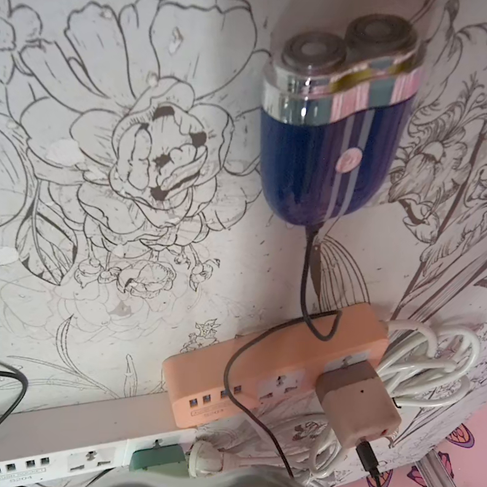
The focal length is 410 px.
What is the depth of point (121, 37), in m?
0.136
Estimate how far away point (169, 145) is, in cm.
16.9
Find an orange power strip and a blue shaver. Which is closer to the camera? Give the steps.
Orange power strip: pixel (283, 363), depth: about 28.1 cm
Blue shaver: pixel (340, 87), depth: about 13.4 cm
Depths: 13.4 < 28.1
Closer to the camera: blue shaver
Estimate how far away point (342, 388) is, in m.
0.292
